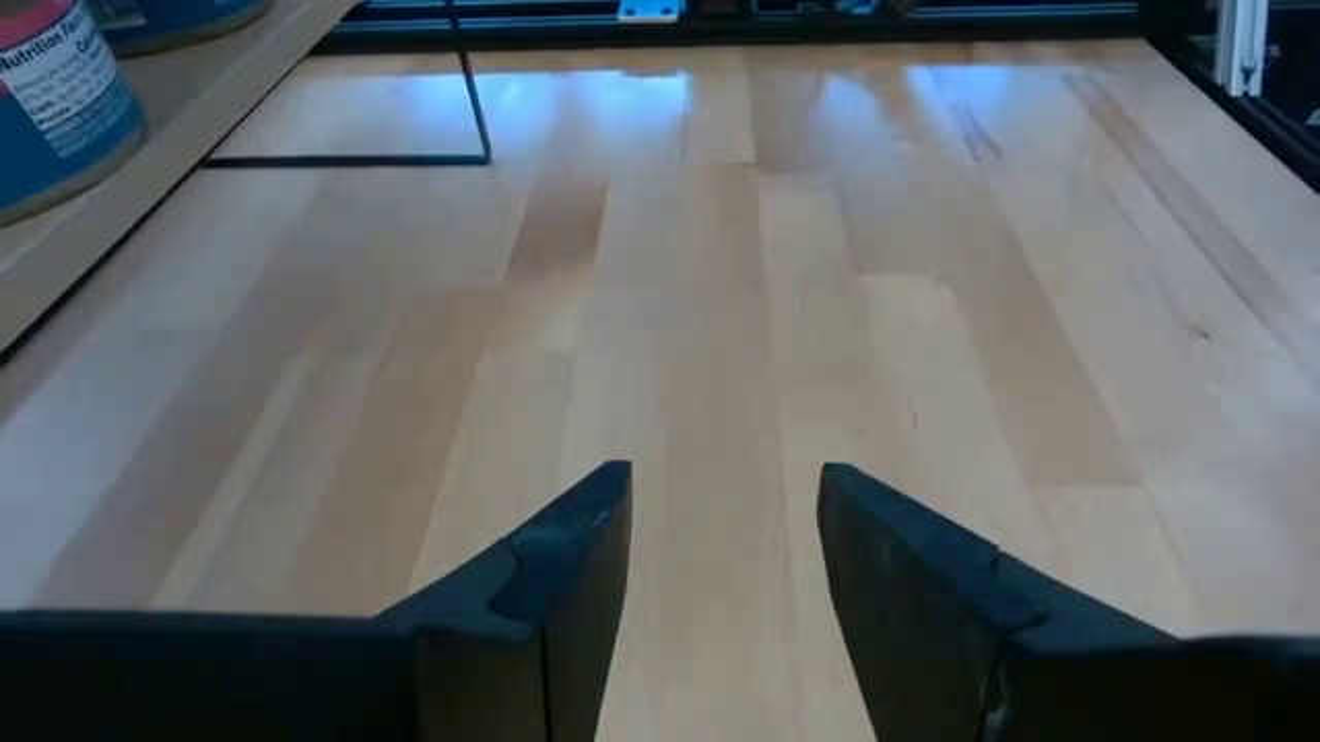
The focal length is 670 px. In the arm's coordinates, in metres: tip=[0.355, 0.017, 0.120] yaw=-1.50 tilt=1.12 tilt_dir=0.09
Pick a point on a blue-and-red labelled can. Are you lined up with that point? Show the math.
Blue-and-red labelled can: at (71, 112)
Going straight down, the gripper lands at: (720, 734)
Gap right in the picture ~ -0.149 m
Gap up in the picture ~ 0.092 m
Picture right, in the arm's axes = (cos(yaw), sin(yaw)) = (cos(-1.50), sin(-1.50)) = (0.071, -0.997)
Picture up, in the arm's axes = (-sin(yaw), cos(yaw)) = (0.997, 0.071)
Move = gap right * picture right + gap up * picture up = -0.149 * (0.071, -0.997) + 0.092 * (0.997, 0.071) = (0.081, 0.155) m
Goal = tip + move = (0.355, 0.017) + (0.081, 0.155) = (0.436, 0.172) m
Length of the move = sqrt(0.081**2 + 0.155**2) = 0.175 m
Lined up (within 0.02 m)? 0.175 >= 0.02, so no
